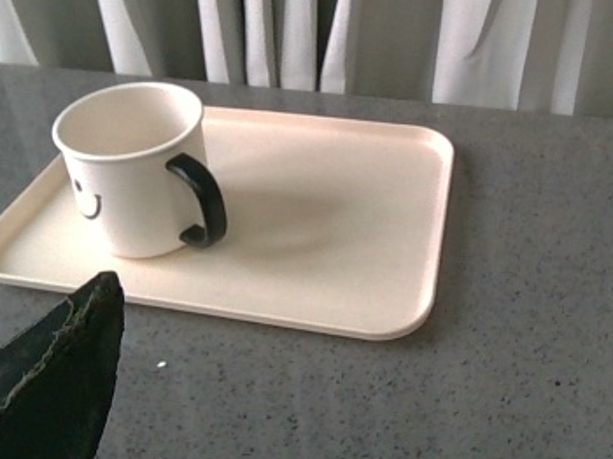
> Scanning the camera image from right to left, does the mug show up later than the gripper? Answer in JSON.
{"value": "yes"}
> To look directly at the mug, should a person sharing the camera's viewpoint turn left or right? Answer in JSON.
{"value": "left"}
